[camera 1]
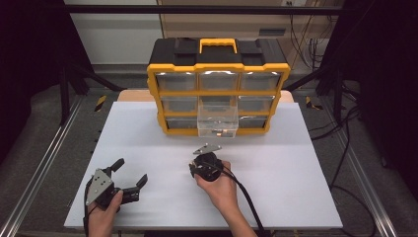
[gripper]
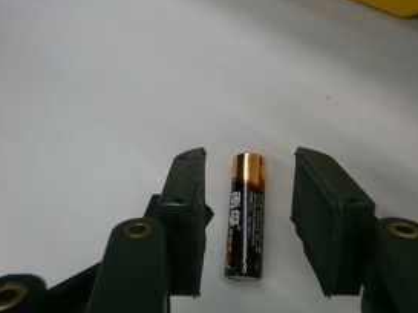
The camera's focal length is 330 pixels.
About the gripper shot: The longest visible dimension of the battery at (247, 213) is five centimetres.
